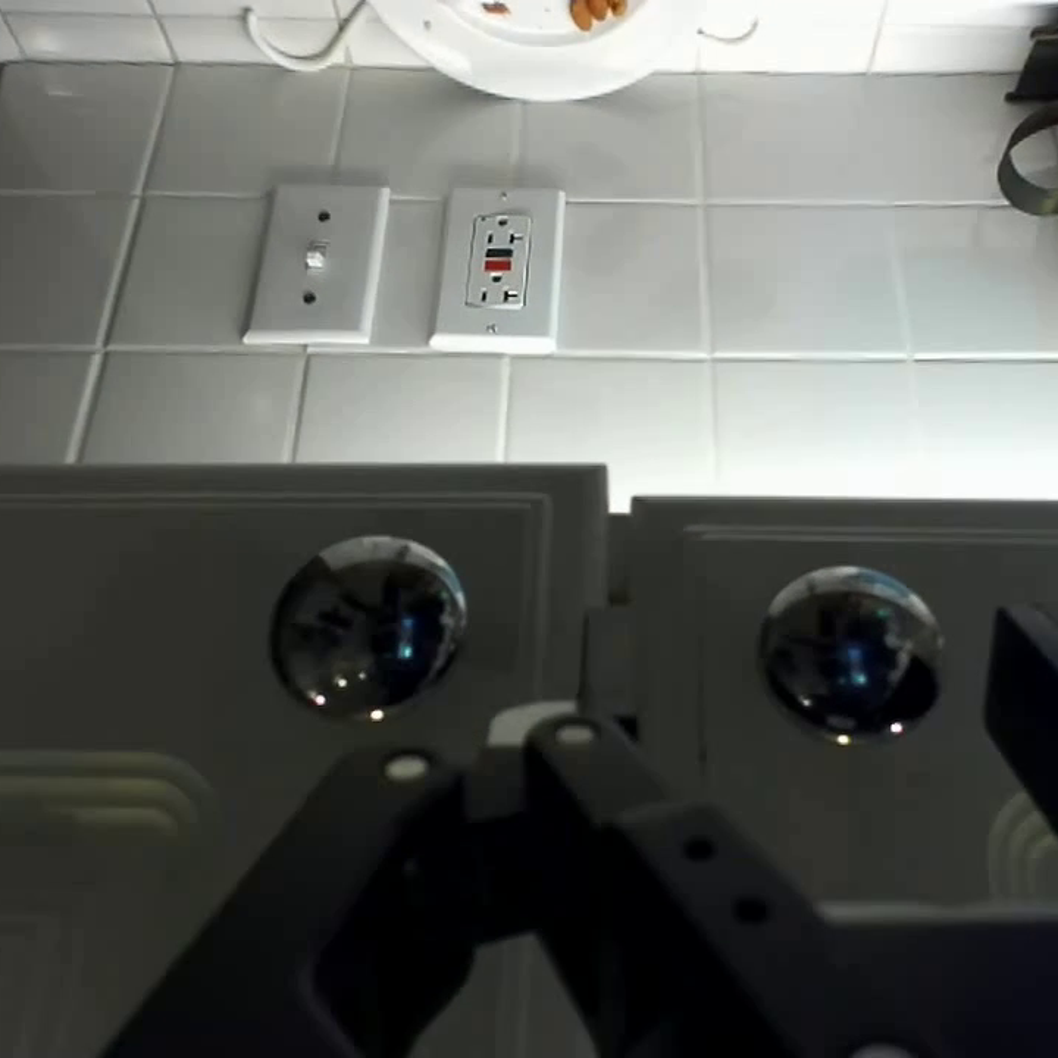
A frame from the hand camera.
depth reading for the knob located at (x=373, y=612) = 17.2 cm.
the knob located at (x=373, y=612) grip opening = 3.0 cm.
distance camera to the grey slab located at (x=21, y=284) = 59.8 cm.
